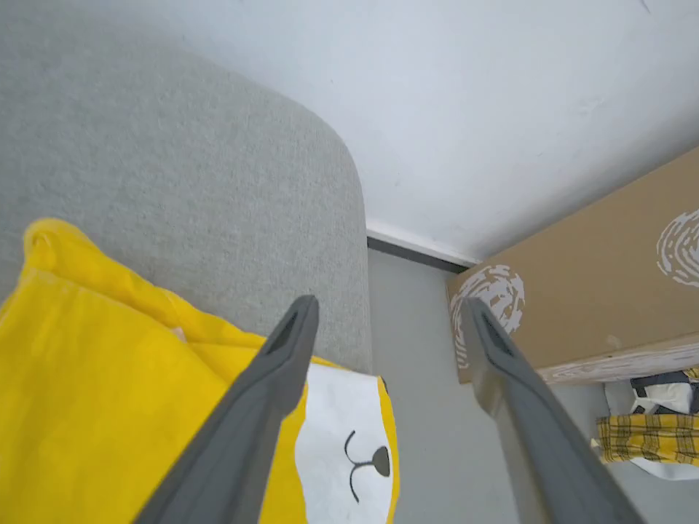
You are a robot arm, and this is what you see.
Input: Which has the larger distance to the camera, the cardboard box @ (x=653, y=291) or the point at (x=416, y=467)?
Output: point at (x=416, y=467)
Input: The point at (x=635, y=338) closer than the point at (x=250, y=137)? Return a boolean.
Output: false
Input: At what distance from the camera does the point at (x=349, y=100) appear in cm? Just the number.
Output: 46.6
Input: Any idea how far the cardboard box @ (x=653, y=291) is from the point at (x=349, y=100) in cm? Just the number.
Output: 49.9
